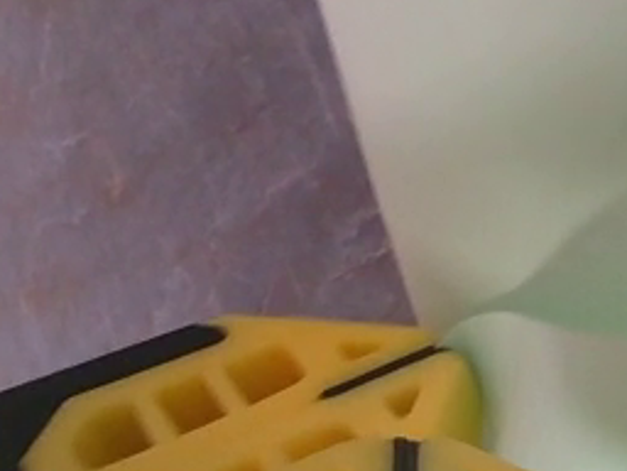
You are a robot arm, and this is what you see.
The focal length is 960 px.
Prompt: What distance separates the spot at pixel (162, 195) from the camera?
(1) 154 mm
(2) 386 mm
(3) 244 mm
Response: (3) 244 mm

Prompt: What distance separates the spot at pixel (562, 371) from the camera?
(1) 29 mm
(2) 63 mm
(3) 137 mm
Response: (3) 137 mm

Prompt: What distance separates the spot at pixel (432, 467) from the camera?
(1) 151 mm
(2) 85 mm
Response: (2) 85 mm

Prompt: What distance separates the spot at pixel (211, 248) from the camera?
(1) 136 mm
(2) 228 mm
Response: (2) 228 mm

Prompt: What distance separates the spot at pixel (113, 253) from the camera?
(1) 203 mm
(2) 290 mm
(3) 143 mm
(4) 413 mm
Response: (2) 290 mm

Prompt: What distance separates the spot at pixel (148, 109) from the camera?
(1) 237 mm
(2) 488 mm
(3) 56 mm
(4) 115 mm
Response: (1) 237 mm

